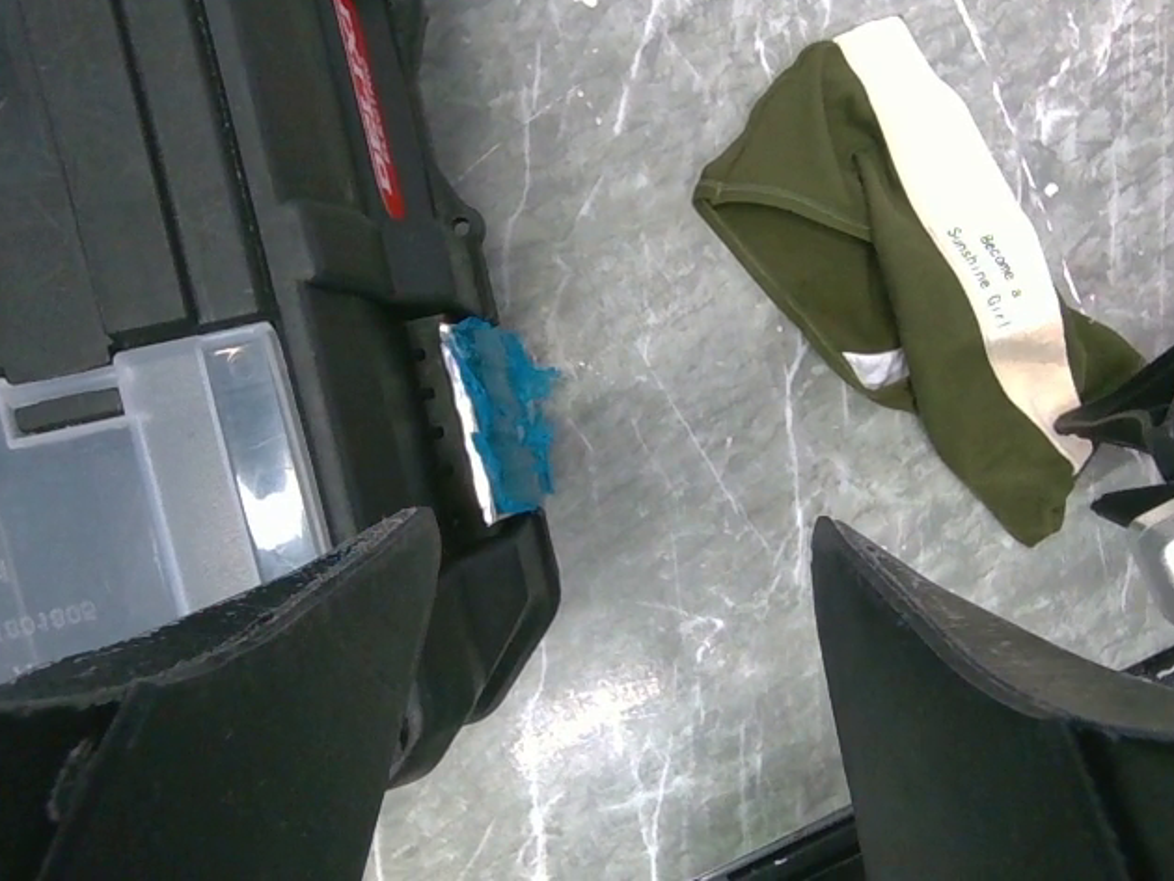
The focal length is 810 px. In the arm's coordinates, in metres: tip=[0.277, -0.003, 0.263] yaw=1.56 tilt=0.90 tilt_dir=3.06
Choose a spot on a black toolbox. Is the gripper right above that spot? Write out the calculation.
Black toolbox: pixel (177, 257)
Where the gripper would land: (596, 480)
Offset right in the image ≈ -0.103 m
Offset up in the image ≈ 0.059 m
Image right, in the arm's axes = (cos(yaw), sin(yaw)) = (cos(1.56), sin(1.56)) = (0.011, 1.000)
Image up, in the arm's axes = (-sin(yaw), cos(yaw)) = (-1.000, 0.011)
Move = offset right × image right + offset up × image up = -0.103 × (0.011, 1.000) + 0.059 × (-1.000, 0.011) = (-0.060, -0.102) m
Goal = tip + move = (0.277, -0.003) + (-0.060, -0.102) = (0.217, -0.105) m
Length of the move = √((-0.060)² + (-0.102)²) = 0.118 m
Lined up (within 0.02 m)? 0.118 ≥ 0.02, so no
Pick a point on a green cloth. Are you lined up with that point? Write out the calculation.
Green cloth: pixel (804, 202)
Where the gripper would land: (596, 480)
Offset right in the image ≈ 0.098 m
Offset up in the image ≈ 0.136 m
Image right, in the arm's axes = (cos(yaw), sin(yaw)) = (cos(1.56), sin(1.56)) = (0.011, 1.000)
Image up, in the arm's axes = (-sin(yaw), cos(yaw)) = (-1.000, 0.011)
Move = offset right × image right + offset up × image up = 0.098 × (0.011, 1.000) + 0.136 × (-1.000, 0.011) = (-0.135, 0.099) m
Goal = tip + move = (0.277, -0.003) + (-0.135, 0.099) = (0.142, 0.096) m
Length of the move = √((-0.135)² + 0.099²) = 0.167 m
Lined up (within 0.02 m)? 0.167 ≥ 0.02, so no
